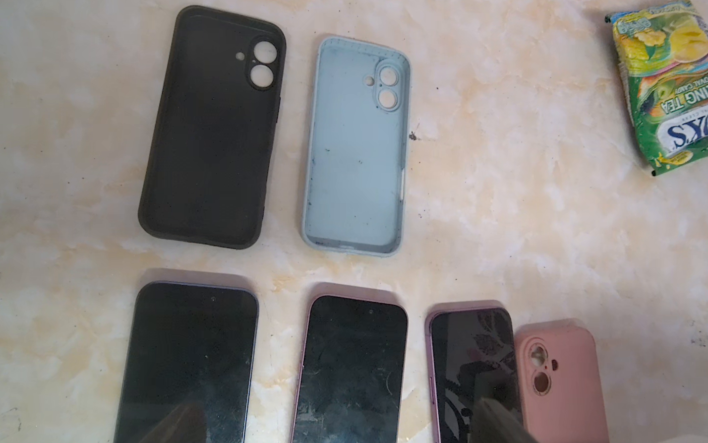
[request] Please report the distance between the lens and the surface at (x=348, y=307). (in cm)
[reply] 22.4 cm
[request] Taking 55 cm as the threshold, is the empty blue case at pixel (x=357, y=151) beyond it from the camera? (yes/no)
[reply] No
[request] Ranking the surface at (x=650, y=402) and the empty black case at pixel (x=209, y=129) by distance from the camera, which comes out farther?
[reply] The surface at (x=650, y=402)
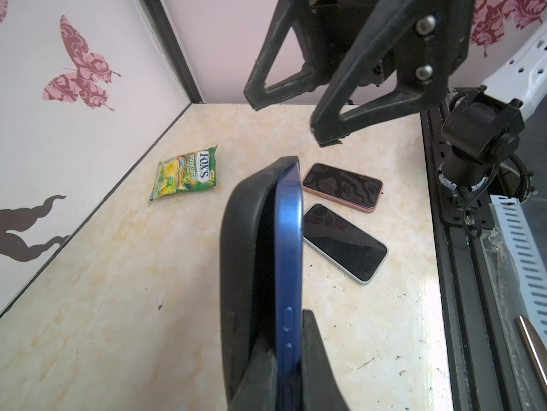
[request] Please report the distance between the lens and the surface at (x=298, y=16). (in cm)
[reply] 14.8 cm
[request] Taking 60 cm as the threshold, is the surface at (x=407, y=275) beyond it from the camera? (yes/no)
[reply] No
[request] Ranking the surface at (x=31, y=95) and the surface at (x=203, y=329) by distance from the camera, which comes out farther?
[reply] The surface at (x=31, y=95)
